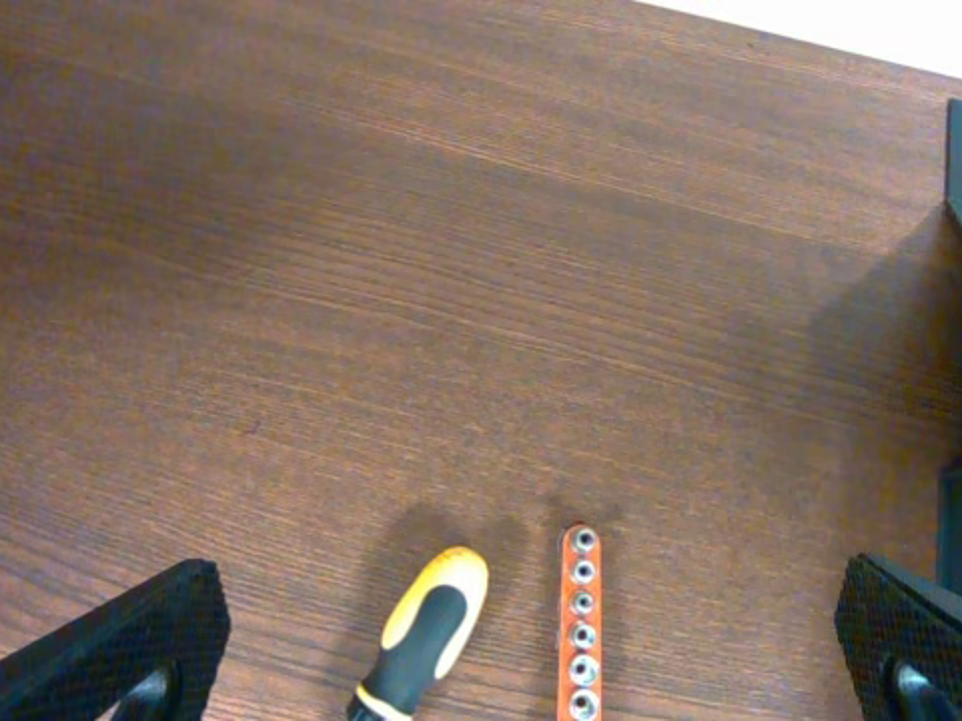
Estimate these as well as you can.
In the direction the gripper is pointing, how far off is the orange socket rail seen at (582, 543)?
0.140 m or so.
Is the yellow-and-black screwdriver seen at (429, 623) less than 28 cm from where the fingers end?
yes
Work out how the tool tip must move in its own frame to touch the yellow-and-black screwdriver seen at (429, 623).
It's 0.041 m to the left, 0.126 m down and 0.107 m forward in the gripper's frame.
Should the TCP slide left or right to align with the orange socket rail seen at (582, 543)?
Looks like right.
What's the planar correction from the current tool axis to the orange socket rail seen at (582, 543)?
Aligning the claw with the orange socket rail seen at (582, 543) in the end effector's frame takes 0.019 m to the right and 0.116 m down.
